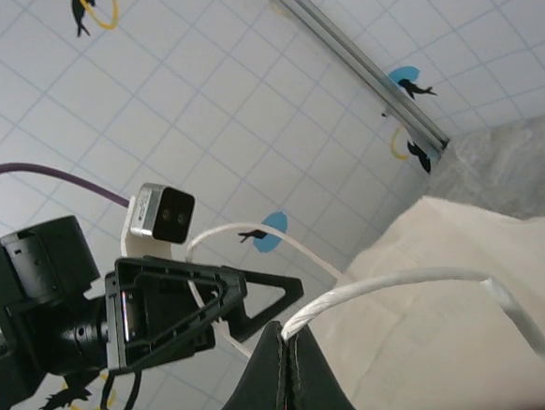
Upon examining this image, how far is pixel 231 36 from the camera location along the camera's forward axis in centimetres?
66.4

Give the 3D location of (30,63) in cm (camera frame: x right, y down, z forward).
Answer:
(-36.9, -21.5, 56.1)

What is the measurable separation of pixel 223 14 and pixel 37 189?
0.43 metres

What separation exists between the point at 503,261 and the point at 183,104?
548 mm

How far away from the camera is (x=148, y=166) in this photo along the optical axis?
0.61m

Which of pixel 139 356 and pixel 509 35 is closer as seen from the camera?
pixel 139 356

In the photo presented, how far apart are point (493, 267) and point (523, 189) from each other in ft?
1.17

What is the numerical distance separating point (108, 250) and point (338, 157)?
1.489ft

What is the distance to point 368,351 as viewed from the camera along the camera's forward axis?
251mm

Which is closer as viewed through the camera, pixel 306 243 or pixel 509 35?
pixel 509 35

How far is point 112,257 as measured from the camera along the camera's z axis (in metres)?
0.60

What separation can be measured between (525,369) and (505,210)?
327mm

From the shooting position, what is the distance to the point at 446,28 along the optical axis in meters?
0.57

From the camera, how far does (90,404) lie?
57.7cm

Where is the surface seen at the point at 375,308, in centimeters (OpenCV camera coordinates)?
(7.2, 7.1, 25.2)

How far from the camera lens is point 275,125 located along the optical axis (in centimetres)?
69.1

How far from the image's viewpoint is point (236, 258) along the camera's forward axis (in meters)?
0.66

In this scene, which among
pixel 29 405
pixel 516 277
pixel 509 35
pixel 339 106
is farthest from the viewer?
pixel 339 106

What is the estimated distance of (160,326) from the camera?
0.22 metres

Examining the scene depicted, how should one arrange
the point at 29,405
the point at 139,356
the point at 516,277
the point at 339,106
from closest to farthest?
the point at 139,356 < the point at 516,277 < the point at 29,405 < the point at 339,106

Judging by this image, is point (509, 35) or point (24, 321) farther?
point (509, 35)

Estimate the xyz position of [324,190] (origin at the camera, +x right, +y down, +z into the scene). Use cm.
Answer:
(10.3, -2.8, 72.2)

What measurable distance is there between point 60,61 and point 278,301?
1.739ft
